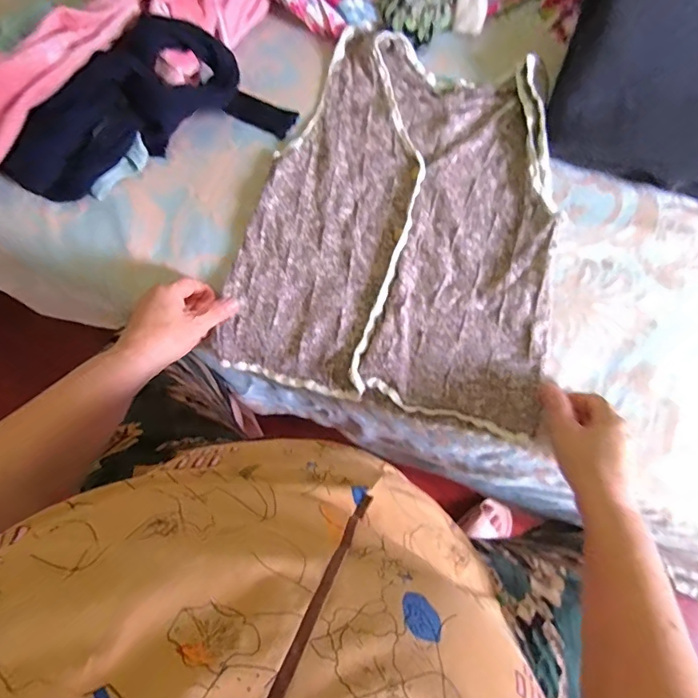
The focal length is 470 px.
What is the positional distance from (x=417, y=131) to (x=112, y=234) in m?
0.396

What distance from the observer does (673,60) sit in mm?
541

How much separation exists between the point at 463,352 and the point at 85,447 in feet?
1.267

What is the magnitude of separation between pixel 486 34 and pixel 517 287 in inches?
14.58

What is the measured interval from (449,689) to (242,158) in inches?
22.54

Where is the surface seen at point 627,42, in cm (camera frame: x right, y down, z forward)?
(31.8, -35.1, 53.8)

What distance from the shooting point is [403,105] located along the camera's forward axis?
590 mm

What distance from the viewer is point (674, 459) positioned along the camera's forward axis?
0.498 meters

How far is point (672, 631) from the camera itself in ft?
1.095

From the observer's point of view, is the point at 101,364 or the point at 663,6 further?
the point at 663,6

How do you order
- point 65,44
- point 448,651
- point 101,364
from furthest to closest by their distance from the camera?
point 65,44 > point 101,364 > point 448,651

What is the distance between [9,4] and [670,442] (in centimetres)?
99.7

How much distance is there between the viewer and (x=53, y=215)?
1.922 ft

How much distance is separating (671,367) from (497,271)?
0.216m

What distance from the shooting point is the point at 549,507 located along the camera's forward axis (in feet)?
2.107

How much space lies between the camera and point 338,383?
1.787ft

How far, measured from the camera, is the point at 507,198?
0.557m

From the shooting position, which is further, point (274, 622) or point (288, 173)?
point (288, 173)

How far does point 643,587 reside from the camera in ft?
1.151

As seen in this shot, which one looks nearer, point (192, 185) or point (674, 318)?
point (674, 318)

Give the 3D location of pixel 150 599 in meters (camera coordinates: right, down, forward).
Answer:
(-0.087, 0.110, 0.205)

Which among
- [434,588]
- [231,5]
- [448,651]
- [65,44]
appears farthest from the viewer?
[231,5]

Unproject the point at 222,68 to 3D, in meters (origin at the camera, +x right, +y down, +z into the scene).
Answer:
(-0.149, -0.329, 0.551)
